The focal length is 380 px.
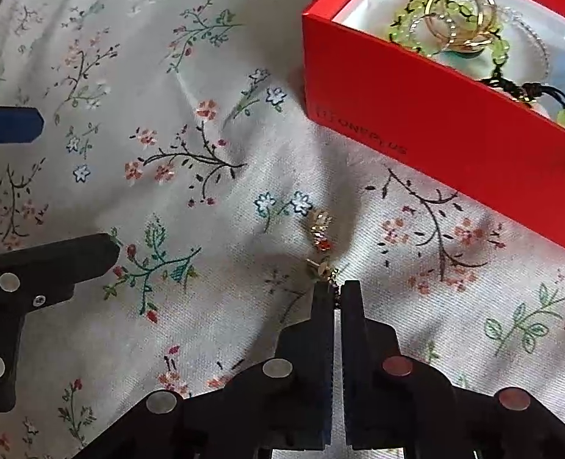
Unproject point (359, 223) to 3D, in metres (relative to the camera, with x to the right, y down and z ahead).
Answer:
(0.029, -0.002, 0.141)

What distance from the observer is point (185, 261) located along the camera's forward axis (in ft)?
0.477

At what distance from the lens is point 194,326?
0.138 meters

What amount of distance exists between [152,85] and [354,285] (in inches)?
5.56

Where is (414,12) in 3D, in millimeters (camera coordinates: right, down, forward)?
(50, -86, 124)

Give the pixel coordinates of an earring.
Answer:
(326, 271)

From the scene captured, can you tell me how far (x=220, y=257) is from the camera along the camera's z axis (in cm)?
14.5

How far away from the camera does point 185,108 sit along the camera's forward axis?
6.60 inches

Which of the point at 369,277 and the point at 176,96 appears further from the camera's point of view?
the point at 176,96

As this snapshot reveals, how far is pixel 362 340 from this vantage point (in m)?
0.090

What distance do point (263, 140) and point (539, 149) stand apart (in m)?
0.107

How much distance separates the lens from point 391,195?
14.1cm

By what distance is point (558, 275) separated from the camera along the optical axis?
0.397ft

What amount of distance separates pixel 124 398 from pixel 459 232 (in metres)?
0.148

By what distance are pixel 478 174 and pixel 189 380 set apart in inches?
5.20

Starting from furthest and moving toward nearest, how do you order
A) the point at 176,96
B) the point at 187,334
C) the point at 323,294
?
the point at 176,96 → the point at 187,334 → the point at 323,294

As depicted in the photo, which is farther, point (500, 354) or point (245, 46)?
point (245, 46)

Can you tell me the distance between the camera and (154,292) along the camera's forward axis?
0.467ft
